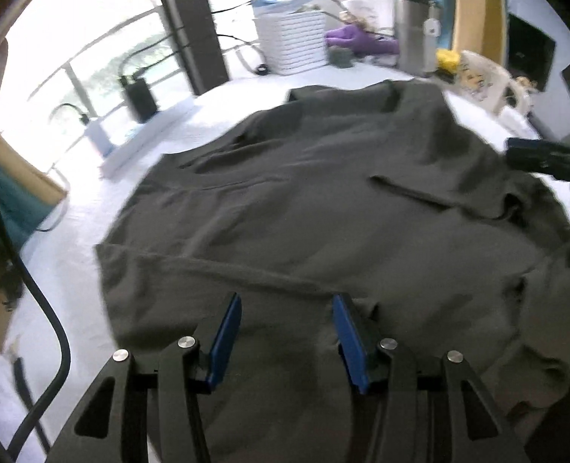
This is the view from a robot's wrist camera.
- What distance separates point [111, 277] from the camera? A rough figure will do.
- Around 14 cm.
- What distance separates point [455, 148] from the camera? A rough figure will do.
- Around 17 cm.
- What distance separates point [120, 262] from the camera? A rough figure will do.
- Around 15 cm.
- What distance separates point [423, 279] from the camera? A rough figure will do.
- Around 12 cm.
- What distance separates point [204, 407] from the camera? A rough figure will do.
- Around 10 cm.
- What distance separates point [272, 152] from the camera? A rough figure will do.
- Around 21 cm.
